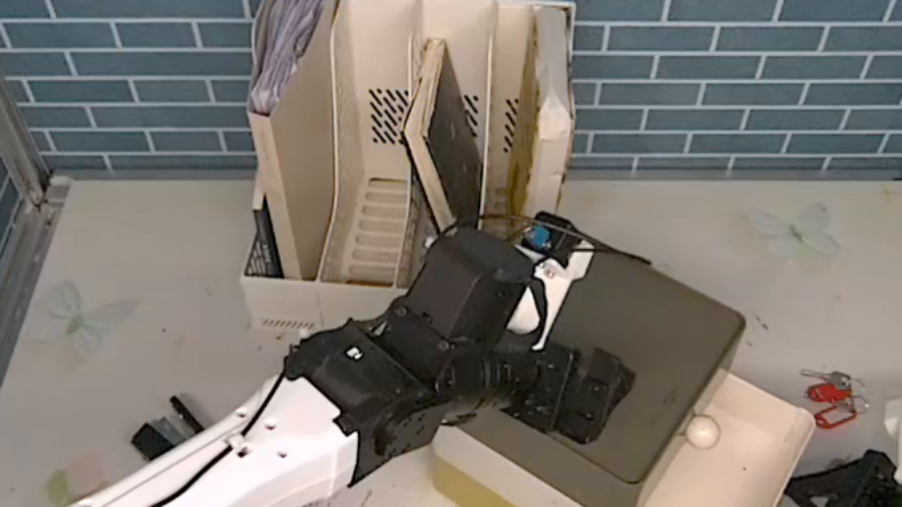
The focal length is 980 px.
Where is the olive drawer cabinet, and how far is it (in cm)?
(571, 503), 79.8 cm
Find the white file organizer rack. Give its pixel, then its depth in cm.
(405, 123), 99.2 cm
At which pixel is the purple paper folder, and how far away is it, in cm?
(277, 55), 90.8 cm
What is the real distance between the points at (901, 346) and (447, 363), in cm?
69.4
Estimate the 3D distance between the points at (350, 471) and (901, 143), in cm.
96.1
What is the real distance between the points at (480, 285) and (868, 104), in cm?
80.2
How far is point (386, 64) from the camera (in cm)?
111.8
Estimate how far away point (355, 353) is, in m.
0.577
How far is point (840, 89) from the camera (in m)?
1.178
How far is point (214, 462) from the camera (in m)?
0.501
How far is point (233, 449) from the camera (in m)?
0.508
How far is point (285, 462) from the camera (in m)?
0.518
